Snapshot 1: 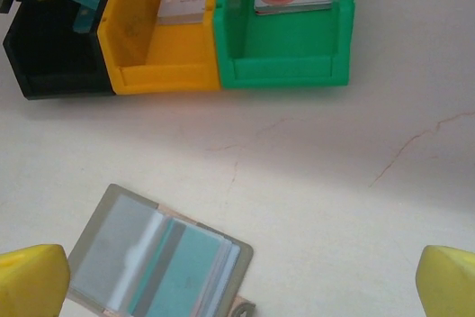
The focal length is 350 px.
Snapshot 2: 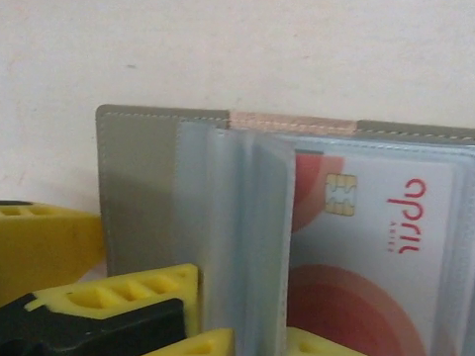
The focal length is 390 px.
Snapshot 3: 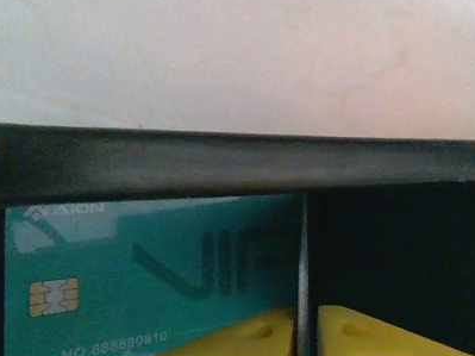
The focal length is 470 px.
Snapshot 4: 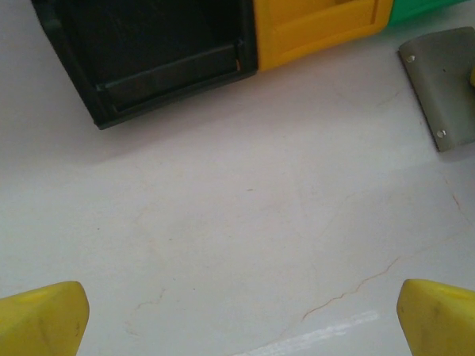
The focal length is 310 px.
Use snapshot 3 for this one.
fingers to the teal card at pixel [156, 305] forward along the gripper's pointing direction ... 1.1 inches
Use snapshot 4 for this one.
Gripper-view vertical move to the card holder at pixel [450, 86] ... Up
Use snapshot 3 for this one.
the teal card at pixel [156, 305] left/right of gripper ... Left
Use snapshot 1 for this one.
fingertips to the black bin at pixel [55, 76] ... 14.7 inches
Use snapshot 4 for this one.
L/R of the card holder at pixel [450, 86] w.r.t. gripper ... Right
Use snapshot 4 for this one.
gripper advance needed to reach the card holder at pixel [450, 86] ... 8.3 inches
